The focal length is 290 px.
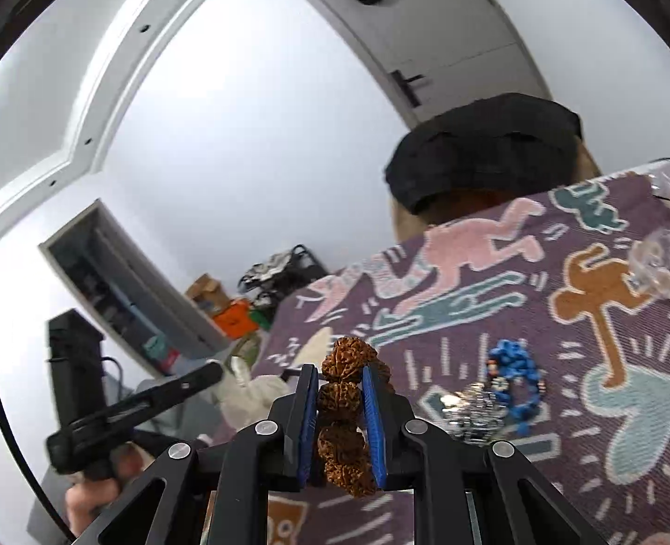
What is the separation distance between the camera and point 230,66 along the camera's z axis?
1368 millimetres

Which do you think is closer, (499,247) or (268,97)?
(499,247)

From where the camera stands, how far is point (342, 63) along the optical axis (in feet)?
4.20

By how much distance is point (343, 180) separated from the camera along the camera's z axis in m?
1.70

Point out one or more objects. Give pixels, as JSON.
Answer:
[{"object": "brown walnut-bead bracelet", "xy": [343, 399]}, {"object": "silver chain", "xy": [474, 408]}, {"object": "blue bead bracelet", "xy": [516, 375]}]

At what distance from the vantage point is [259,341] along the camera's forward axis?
2.36m

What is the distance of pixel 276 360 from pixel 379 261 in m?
0.26

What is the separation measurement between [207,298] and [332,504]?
100.03 inches

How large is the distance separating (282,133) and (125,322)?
304.7cm

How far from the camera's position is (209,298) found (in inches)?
97.38

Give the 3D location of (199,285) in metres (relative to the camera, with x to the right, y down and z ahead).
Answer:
(-1.267, 0.098, 2.493)

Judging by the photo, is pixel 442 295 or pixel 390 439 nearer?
pixel 390 439

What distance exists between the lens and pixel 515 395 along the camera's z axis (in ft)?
0.67

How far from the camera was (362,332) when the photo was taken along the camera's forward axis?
0.42m

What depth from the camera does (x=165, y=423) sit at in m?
1.26

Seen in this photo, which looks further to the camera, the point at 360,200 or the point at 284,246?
the point at 284,246

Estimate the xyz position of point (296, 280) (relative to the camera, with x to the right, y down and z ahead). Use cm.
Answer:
(-27.5, 5.5, 202.5)

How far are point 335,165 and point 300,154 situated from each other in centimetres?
22.8
